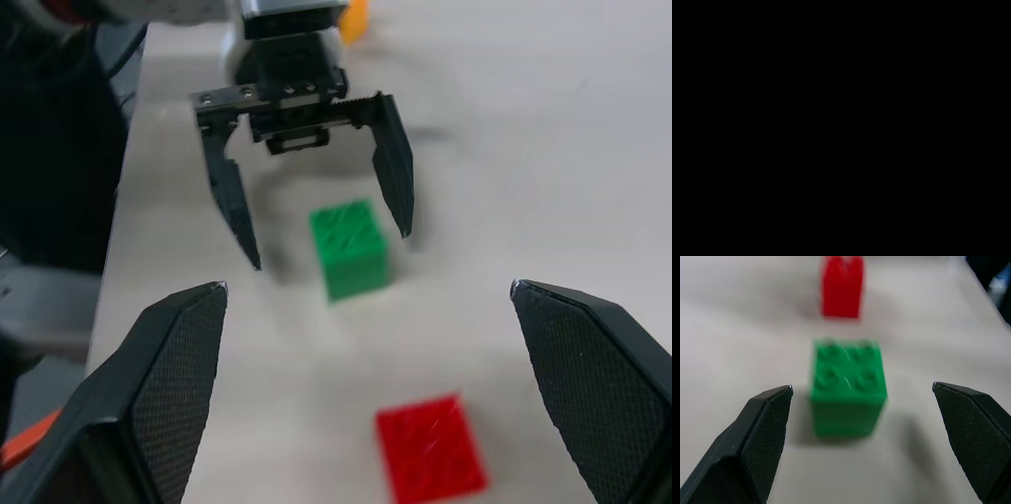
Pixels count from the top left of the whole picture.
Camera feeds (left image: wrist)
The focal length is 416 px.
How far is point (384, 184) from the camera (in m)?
0.22
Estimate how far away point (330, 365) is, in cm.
18.8
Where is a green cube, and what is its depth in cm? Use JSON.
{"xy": [351, 253], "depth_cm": 18.5}
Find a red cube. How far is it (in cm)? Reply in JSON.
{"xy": [431, 460], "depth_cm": 13.6}
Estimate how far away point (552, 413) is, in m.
0.09
